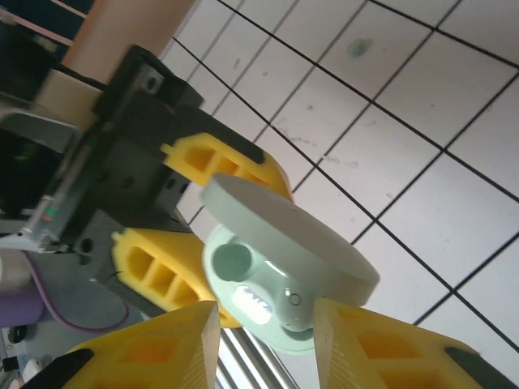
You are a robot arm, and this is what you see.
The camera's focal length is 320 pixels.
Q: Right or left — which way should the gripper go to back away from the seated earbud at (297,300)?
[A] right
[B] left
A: B
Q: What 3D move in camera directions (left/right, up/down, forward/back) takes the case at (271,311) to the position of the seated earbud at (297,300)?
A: 0.8 centimeters to the right, then 0.6 centimeters up, then 0.7 centimeters back
